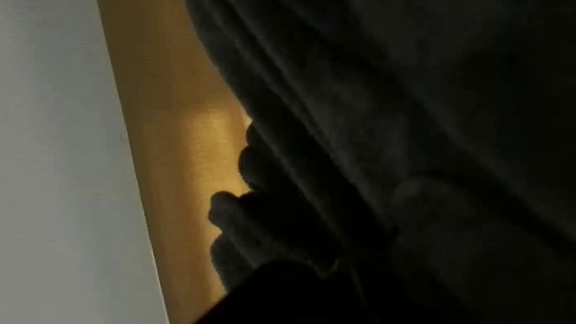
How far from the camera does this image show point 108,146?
1.164 meters

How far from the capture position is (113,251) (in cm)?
123.5

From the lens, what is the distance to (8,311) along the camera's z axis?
1366 mm

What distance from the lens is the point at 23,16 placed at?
1147 millimetres

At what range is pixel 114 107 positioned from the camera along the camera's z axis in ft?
3.708

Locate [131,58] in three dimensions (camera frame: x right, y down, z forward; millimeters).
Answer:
(-263, -175, 1018)

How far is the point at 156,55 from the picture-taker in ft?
3.280

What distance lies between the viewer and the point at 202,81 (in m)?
0.979

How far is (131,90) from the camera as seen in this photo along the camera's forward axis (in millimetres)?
1033

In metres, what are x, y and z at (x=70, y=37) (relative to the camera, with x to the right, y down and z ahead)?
(-0.404, -0.232, 1.127)

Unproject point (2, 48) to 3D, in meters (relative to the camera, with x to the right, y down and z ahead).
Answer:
(-0.553, -0.221, 1.181)

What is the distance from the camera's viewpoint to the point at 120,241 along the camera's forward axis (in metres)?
1.223

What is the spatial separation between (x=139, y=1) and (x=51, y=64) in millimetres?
281
